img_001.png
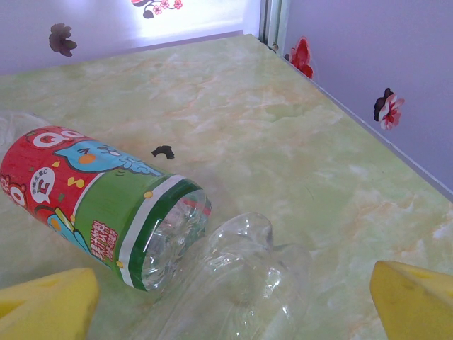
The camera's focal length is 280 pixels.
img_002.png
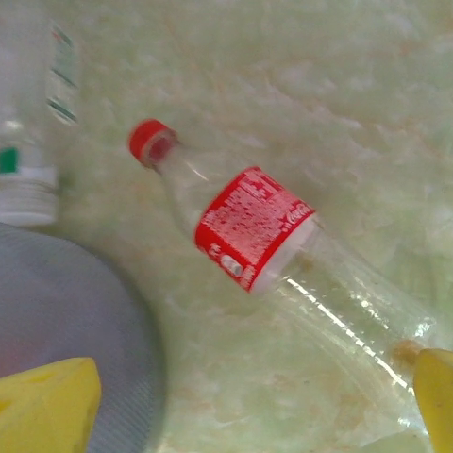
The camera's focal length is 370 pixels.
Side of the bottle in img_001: left.
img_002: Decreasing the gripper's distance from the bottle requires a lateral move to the left.
